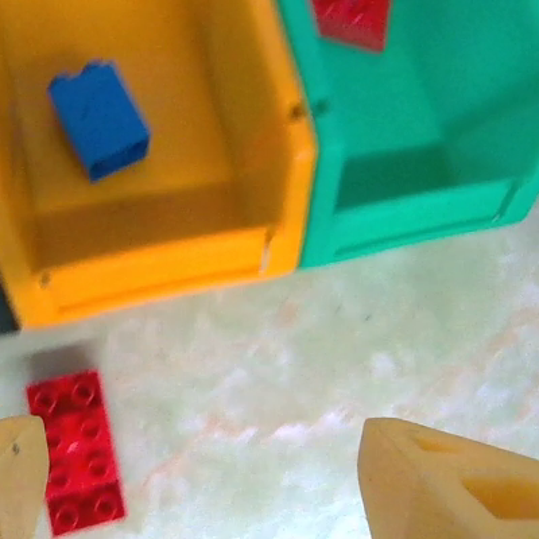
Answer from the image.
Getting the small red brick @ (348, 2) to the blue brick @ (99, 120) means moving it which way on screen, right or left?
left
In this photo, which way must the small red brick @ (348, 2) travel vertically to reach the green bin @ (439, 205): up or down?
down
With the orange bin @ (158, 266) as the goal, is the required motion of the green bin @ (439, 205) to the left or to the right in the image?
left
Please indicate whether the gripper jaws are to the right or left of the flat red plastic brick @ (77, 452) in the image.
right
